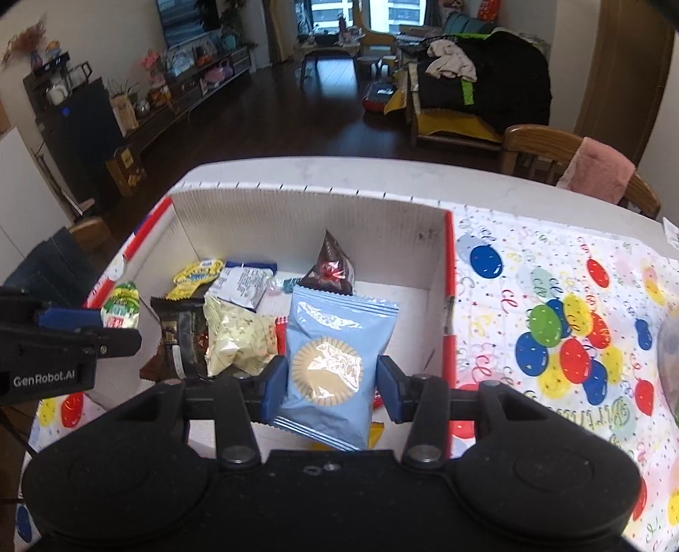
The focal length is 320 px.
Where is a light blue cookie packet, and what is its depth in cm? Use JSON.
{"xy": [335, 336], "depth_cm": 15.2}
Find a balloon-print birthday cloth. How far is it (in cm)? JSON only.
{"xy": [559, 311], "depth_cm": 29.1}
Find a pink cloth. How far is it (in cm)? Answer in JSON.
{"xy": [585, 175], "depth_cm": 53.1}
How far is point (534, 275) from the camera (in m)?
0.324
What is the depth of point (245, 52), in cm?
316.1
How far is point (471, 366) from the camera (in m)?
0.269
